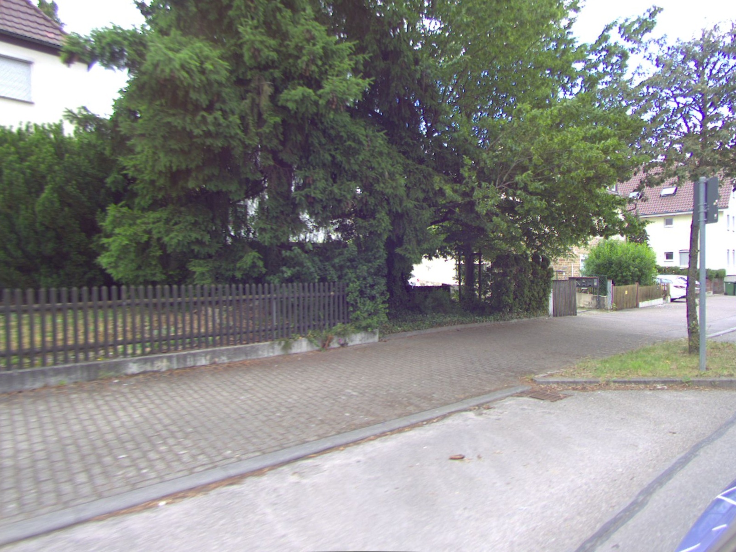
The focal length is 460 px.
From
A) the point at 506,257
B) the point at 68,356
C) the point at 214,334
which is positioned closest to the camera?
the point at 68,356

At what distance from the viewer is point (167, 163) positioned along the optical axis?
23.9 ft

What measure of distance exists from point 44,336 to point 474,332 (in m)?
8.08

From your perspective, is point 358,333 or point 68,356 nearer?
point 68,356

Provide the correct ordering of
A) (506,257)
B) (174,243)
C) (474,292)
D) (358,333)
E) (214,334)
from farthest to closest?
(474,292), (506,257), (358,333), (174,243), (214,334)

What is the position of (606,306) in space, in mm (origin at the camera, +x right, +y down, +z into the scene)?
(9676, 1179, 18561)

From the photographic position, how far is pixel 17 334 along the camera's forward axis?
5.60 meters

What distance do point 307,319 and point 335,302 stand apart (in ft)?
3.05

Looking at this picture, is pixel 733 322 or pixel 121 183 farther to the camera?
pixel 733 322

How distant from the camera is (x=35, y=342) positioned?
6124mm

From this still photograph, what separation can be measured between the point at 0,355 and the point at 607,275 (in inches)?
914

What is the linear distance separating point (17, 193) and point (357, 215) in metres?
5.95

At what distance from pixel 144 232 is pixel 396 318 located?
5699mm

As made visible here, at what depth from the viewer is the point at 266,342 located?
7.36 m

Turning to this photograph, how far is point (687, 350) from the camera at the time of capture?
27.0 feet

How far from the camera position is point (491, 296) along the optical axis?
12.7 meters

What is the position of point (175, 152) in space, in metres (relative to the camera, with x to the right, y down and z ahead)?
(-2.79, -1.72, 6.58)

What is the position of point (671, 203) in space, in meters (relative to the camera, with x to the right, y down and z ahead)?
(27.51, -6.37, 41.51)

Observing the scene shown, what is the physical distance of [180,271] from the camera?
27.7 ft

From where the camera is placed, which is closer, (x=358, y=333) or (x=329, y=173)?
(x=329, y=173)

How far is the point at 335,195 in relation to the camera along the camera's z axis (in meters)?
7.82

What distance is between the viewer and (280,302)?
27.8 feet

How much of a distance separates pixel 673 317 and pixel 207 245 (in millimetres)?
15795
